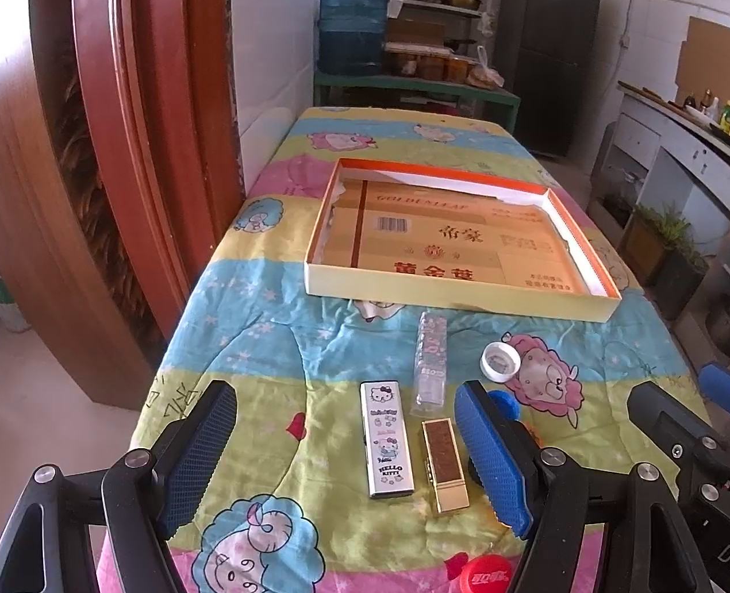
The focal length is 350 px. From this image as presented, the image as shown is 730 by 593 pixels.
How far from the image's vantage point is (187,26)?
213 millimetres

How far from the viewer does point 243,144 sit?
396 millimetres

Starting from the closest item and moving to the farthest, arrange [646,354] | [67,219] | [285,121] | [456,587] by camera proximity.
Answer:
1. [456,587]
2. [646,354]
3. [67,219]
4. [285,121]

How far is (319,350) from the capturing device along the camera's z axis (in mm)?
256

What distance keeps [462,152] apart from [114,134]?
546 millimetres

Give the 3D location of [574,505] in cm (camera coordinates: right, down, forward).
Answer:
(4.5, 4.4, 5.6)

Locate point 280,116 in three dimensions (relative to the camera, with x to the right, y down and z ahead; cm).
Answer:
(-15.3, -33.1, 57.9)

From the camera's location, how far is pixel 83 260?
0.382 metres

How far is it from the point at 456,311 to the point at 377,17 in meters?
1.248

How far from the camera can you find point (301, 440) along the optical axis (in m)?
0.205

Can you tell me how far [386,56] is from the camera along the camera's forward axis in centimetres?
113.5

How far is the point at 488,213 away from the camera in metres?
0.421

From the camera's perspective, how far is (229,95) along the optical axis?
0.324 meters

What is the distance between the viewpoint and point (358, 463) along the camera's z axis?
197 millimetres

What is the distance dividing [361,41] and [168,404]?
1338 mm

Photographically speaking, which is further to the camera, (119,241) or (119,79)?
(119,241)

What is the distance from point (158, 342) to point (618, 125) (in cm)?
193.9

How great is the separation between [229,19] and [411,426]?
0.417m

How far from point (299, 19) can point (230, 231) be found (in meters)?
0.672

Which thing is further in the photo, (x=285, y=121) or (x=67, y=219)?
(x=285, y=121)

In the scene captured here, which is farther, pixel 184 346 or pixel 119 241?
pixel 119 241

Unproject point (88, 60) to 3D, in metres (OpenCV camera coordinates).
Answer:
(-0.267, -0.231, 0.207)

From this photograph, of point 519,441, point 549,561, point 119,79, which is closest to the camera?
point 549,561
